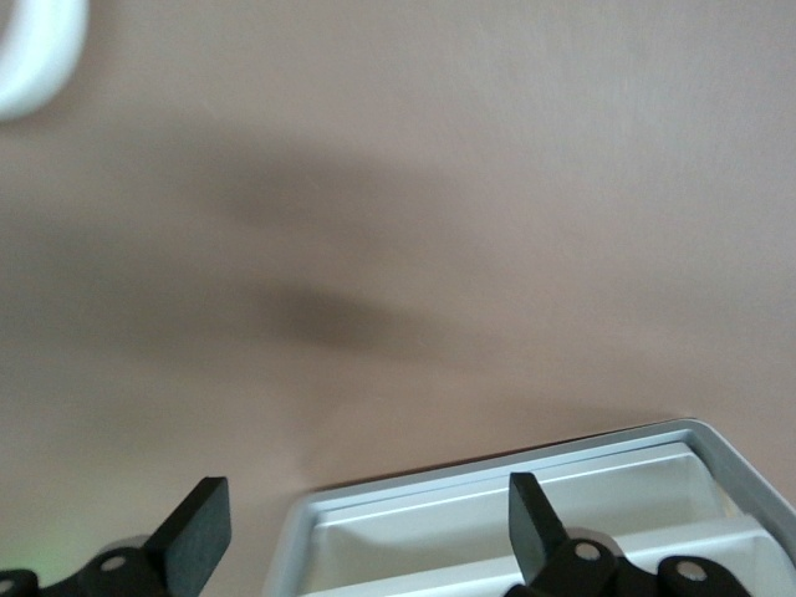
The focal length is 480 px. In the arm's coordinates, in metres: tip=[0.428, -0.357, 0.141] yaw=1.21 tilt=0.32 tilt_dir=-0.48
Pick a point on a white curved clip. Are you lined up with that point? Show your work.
White curved clip: at (42, 40)
Going straight down, the gripper lands at: (392, 312)
Gap right in the picture ≈ -0.159 m
Gap up in the picture ≈ 0.150 m
Picture right, in the arm's axes = (cos(yaw), sin(yaw)) = (cos(1.21), sin(1.21)) = (0.353, 0.936)
Picture up, in the arm's axes = (-sin(yaw), cos(yaw)) = (-0.936, 0.353)
Move = gap right * picture right + gap up * picture up = -0.159 * (0.353, 0.936) + 0.150 * (-0.936, 0.353) = (-0.197, -0.096) m
Target = tip + move = (0.428, -0.357) + (-0.197, -0.096) = (0.231, -0.453) m
Distance to move = sqrt((-0.197)^2 + (-0.096)^2) = 0.219 m
Lined up (within 0.02 m)? 0.219 >= 0.02, so no
